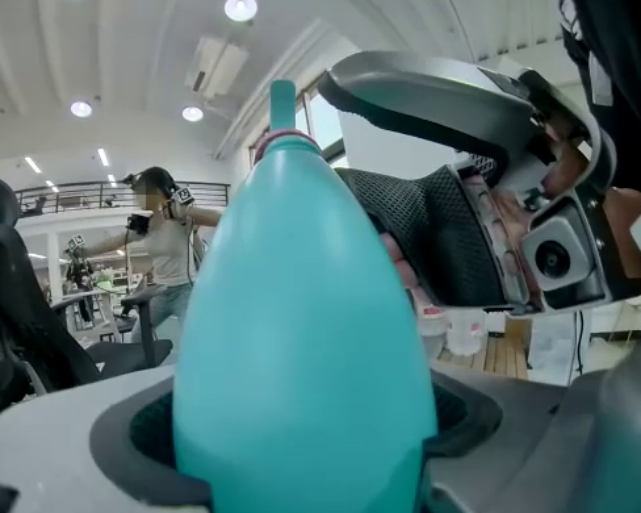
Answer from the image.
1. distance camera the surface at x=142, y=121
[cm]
Depth: 372.7 cm.
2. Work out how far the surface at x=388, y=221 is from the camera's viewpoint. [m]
0.109 m or so.
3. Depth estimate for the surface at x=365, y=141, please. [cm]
The depth is 261.3 cm.
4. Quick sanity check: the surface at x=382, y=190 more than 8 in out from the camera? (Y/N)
N.
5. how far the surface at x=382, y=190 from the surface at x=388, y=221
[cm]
About 2.1 cm apart.
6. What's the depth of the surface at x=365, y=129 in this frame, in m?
Roughly 2.576 m.
